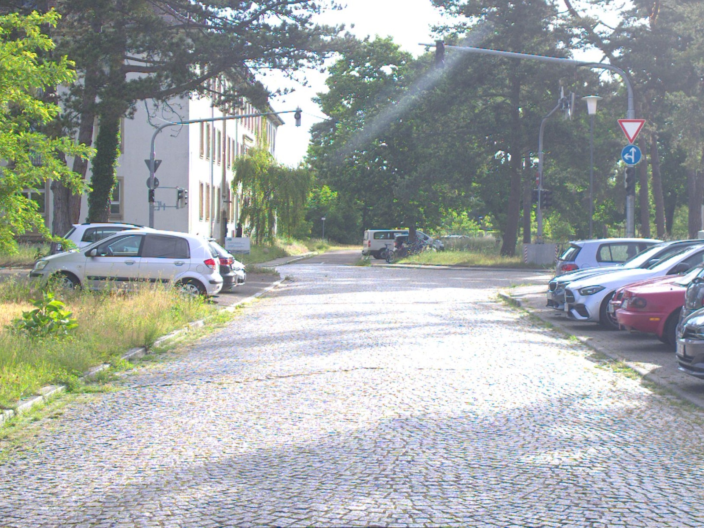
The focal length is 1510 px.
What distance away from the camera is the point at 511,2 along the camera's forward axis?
2757 inches

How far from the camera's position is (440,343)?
67.4ft

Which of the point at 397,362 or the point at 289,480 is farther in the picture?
the point at 397,362

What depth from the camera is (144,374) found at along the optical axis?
16.6 m

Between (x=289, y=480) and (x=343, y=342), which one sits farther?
(x=343, y=342)

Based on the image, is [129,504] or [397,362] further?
[397,362]

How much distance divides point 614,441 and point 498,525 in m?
3.66

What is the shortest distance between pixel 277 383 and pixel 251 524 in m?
7.57

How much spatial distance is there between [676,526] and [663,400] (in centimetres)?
696

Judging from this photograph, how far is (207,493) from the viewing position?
895 centimetres

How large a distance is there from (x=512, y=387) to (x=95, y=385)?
13.7 ft

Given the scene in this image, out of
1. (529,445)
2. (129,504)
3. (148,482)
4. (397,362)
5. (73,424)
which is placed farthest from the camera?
(397,362)

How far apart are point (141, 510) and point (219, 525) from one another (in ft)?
2.03

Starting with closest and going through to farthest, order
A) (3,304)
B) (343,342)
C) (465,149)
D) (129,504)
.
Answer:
(129,504) → (343,342) → (3,304) → (465,149)

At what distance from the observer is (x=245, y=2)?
50671 mm

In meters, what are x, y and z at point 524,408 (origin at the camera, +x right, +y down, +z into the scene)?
(1.54, 1.28, 13.47)

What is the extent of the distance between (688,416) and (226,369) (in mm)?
5507

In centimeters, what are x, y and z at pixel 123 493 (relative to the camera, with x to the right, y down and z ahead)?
(-137, 137, 905)

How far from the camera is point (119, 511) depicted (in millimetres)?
8360

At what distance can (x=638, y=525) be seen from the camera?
8.09 meters

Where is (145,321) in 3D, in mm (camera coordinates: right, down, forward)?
(-2977, 822, 21706)

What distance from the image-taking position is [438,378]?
52.0 ft

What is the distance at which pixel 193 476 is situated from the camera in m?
9.50
